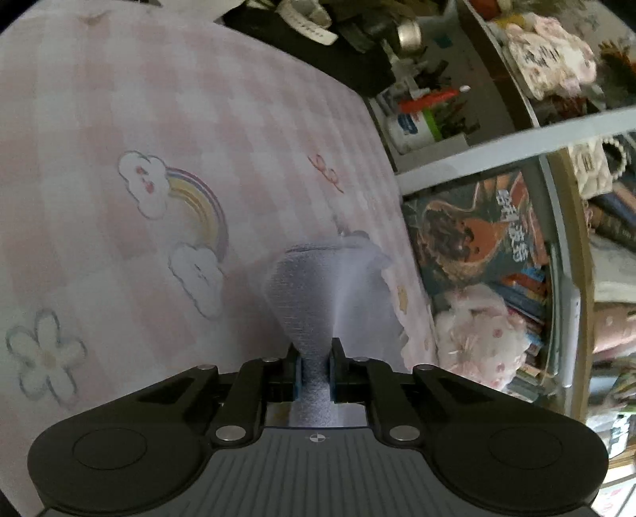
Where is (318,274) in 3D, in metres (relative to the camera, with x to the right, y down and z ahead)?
(0.000, 0.000, 0.147)

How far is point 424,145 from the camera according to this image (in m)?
0.522

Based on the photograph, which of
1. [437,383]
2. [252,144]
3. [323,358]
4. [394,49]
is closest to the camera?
[437,383]

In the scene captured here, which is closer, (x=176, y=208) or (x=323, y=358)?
(x=323, y=358)

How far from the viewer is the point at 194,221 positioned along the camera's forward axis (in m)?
0.159

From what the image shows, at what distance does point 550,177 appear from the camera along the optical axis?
45.0 centimetres

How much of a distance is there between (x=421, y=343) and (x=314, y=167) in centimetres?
31.1

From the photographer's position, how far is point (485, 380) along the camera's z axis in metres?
0.439

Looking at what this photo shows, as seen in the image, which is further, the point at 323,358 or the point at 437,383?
the point at 323,358

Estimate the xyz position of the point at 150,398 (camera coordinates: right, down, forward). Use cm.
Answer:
(-4.9, 3.6, 7.1)

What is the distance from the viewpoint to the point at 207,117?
0.178m

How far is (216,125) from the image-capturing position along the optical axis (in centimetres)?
18.4

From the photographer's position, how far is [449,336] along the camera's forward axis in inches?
18.55

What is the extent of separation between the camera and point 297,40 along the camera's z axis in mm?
276

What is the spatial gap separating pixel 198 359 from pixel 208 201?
9.3 centimetres

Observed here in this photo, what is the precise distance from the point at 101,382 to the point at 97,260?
55 millimetres

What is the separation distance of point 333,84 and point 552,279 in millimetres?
529

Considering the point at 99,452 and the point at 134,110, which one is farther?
the point at 134,110

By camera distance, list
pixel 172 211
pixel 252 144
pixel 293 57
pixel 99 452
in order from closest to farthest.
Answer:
pixel 99 452
pixel 172 211
pixel 252 144
pixel 293 57

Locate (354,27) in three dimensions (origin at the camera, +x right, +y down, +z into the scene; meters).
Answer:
(0.053, -0.364, 0.323)

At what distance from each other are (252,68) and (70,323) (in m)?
0.260

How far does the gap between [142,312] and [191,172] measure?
0.293 feet

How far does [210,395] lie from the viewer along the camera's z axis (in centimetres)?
8.2
